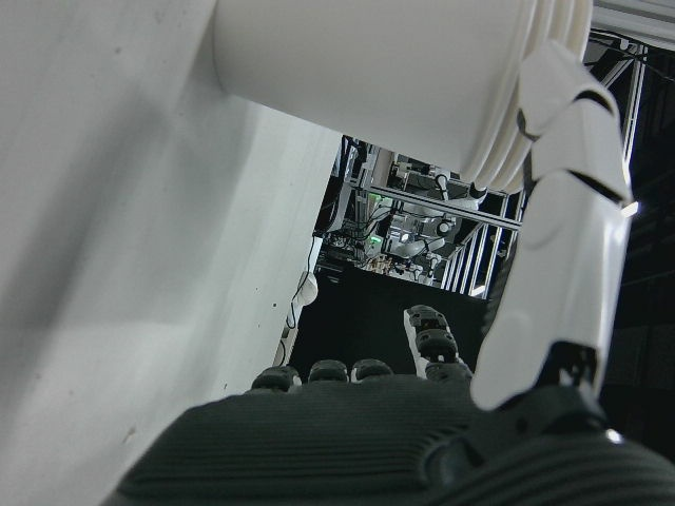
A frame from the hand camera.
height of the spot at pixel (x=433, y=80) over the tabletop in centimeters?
8 centimetres.
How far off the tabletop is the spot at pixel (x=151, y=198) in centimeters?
0 centimetres.
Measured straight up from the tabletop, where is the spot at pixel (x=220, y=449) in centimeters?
7 centimetres.
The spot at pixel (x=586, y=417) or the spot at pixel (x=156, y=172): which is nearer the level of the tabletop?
The spot at pixel (x=156, y=172).
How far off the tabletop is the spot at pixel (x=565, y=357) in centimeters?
11 centimetres.
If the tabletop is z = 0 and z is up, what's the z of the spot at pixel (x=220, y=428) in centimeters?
6 centimetres.
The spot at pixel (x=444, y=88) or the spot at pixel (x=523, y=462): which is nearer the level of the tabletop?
The spot at pixel (x=444, y=88).
